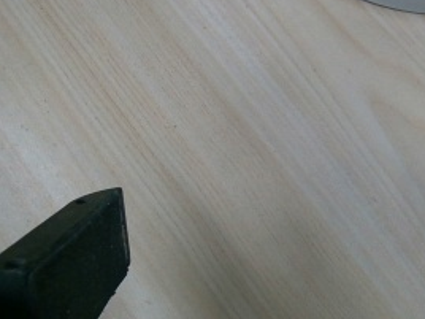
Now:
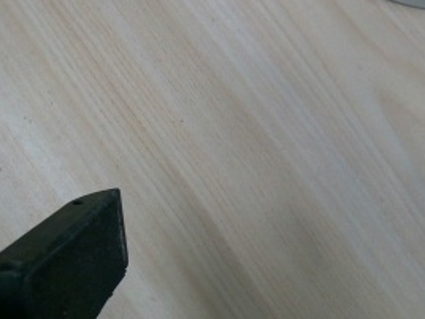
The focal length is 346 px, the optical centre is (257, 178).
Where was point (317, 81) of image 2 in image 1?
[308, 85]
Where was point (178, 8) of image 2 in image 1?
[170, 17]
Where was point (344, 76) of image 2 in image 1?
[335, 80]
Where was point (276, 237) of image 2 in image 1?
[270, 238]
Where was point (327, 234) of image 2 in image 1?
[320, 234]
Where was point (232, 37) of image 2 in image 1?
[223, 44]
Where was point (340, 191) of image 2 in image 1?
[332, 192]
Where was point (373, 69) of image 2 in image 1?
[363, 71]
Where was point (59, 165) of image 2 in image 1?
[55, 172]
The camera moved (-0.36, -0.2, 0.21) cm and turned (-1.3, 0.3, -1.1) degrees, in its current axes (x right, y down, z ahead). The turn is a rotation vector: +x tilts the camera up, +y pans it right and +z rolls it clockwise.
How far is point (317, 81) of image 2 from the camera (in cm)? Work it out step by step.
In image 1: (308, 85)
Lens distortion: small
Corrected for the turn = (308, 85) rotated by (1.3, -0.3, 1.1) degrees = (308, 78)
Shift in x = 308 - 317 = -9 px, too small to triangulate
Depth ≈ 15.0 cm
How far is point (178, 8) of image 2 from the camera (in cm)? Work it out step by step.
In image 1: (170, 17)
Lens distortion: small
Corrected for the turn = (170, 17) rotated by (1.3, -0.3, 1.1) degrees = (170, 5)
Shift in x = 170 - 178 = -8 px, too small to triangulate
Depth ≈ 14.7 cm
